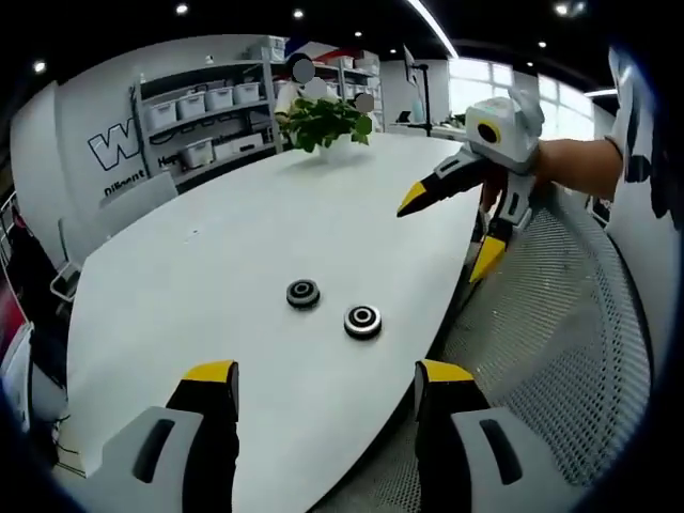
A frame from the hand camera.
How far apart are pixel x=333, y=346 and pixel x=266, y=331 in real space, point to point?
A) 8.7 centimeters
B) 4.9 centimeters
A

How far apart are pixel x=375, y=323 and pixel x=425, y=259 in real space, point to point?
A) 111.5 centimeters
B) 30.9 centimeters
C) 16.3 centimeters
D) 58.7 centimeters
C

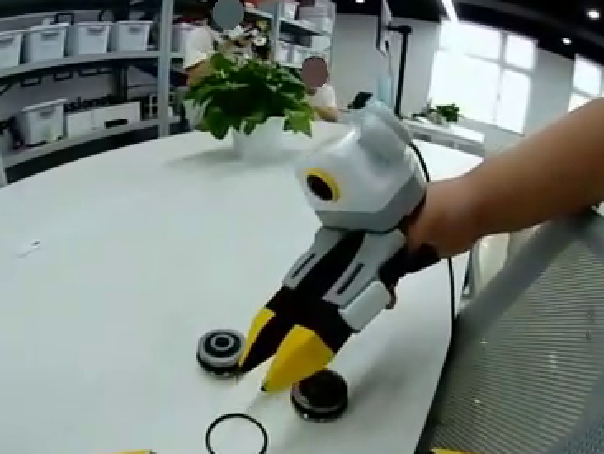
How far apart are pixel x=466, y=121 and pixel x=448, y=73 in real space, point to point?
A) 81.5 centimeters
B) 122.7 centimeters
A

How far apart are pixel x=377, y=337 and pixel x=134, y=408 in real space, point to point?
A) 2.6 centimeters
B) 22.8 centimeters
C) 5.4 centimeters
D) 11.1 centimeters
B

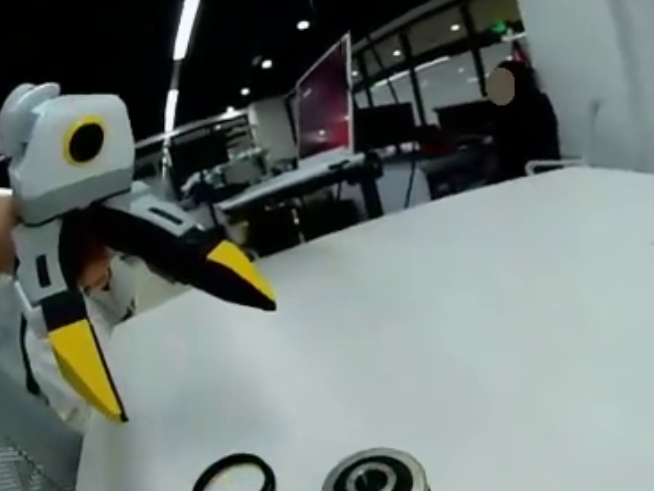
How far apart are pixel x=460, y=233 and pixel x=179, y=90 in real space, point to point?
A) 437.5 centimeters
B) 300.1 centimeters
A

How far apart are pixel x=629, y=66 and pixel x=585, y=83 in real space, point to point?
A) 61.7 centimeters
B) 32.1 centimeters
B

